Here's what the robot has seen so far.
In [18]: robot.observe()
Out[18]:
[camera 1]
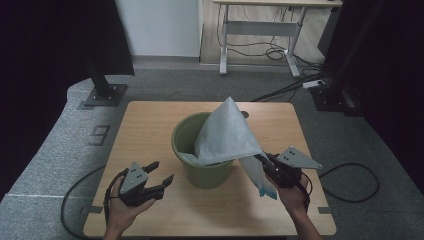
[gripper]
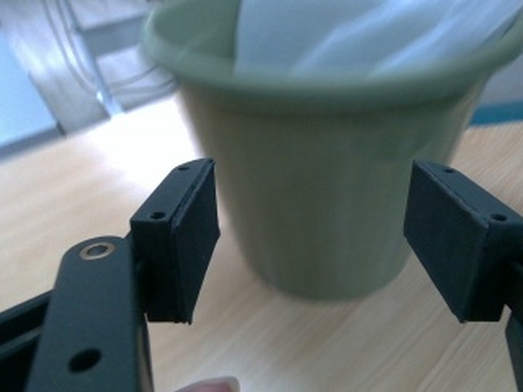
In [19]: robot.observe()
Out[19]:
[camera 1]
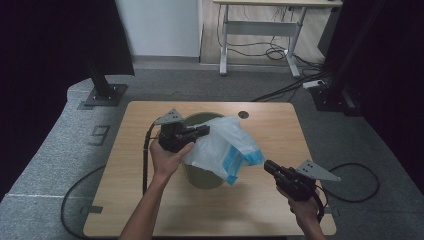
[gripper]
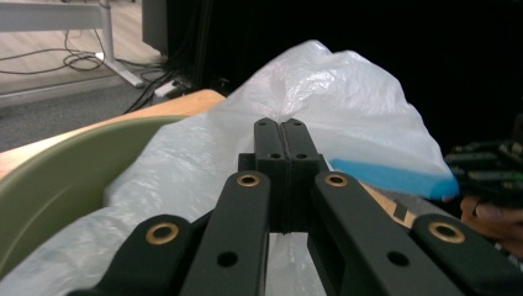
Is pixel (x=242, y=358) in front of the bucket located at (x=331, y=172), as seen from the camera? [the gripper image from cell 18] no
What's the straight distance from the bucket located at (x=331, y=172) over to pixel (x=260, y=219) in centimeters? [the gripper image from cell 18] It comes to 6.7 centimetres.
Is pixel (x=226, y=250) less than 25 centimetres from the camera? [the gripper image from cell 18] no
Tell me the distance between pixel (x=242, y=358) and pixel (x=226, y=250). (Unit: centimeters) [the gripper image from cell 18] Around 10.2 centimetres.
